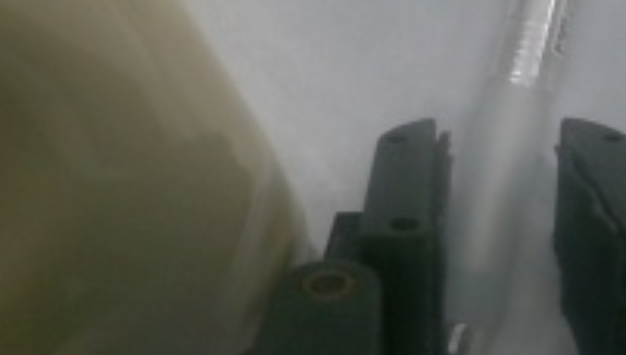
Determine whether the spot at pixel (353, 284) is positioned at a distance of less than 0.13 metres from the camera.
yes
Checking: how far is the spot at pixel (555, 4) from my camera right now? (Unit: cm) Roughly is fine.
about 11 centimetres
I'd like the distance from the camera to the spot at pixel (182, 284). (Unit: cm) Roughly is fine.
about 11 centimetres
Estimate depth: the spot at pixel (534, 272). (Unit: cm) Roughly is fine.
about 10 centimetres
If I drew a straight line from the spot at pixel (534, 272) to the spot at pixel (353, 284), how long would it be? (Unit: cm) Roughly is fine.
about 4 centimetres
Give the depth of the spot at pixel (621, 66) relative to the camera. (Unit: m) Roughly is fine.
about 0.11 metres
